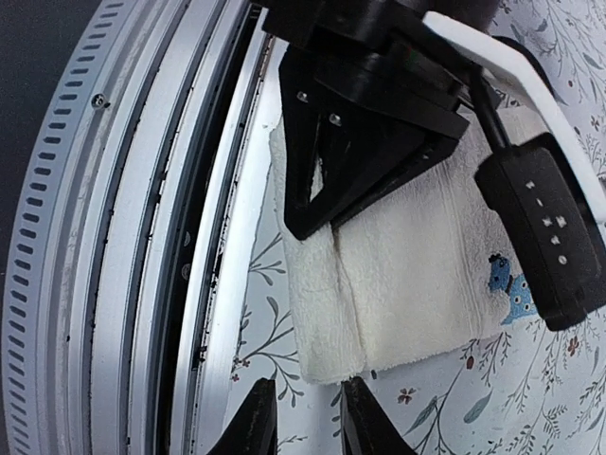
Taken left-right from the claw, the cream-white towel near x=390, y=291 is located 0.04 metres right.
In the gripper's forward direction, the gap from the tips to the cream-white towel measures 0.07 metres.
